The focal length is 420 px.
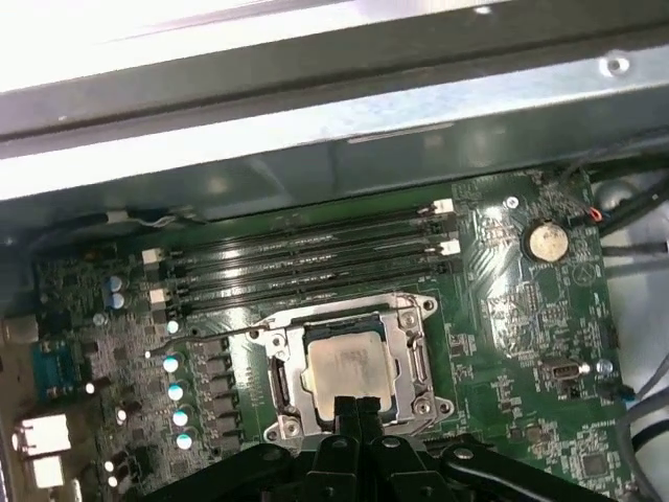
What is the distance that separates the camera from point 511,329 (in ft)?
0.722

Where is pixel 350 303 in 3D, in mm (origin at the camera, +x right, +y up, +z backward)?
(10, -25, -220)

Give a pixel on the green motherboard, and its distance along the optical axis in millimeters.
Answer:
(502,315), 220 millimeters

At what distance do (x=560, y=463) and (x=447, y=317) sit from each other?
0.100 metres

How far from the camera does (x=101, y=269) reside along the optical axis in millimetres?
223

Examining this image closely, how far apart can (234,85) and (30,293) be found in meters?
0.203

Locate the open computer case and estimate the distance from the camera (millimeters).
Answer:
(315, 137), 73 millimeters

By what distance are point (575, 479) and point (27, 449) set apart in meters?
0.279

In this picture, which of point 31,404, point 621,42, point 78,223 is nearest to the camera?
point 621,42

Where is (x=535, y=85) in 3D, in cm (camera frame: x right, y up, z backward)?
(3.5, 3.0, -7.2)

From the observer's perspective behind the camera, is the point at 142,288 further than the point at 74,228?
Yes

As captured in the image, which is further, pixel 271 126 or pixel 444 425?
pixel 444 425

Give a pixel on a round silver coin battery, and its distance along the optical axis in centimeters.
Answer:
[546,241], 21.3 centimeters

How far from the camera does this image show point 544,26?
71 mm

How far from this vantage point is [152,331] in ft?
0.732

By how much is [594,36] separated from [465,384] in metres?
0.186

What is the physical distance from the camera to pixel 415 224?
217mm

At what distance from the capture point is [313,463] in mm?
103

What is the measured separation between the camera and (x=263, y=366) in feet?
0.729

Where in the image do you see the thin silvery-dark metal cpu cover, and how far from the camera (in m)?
(417, 357), 0.214 m

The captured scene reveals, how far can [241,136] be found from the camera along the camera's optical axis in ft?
0.238
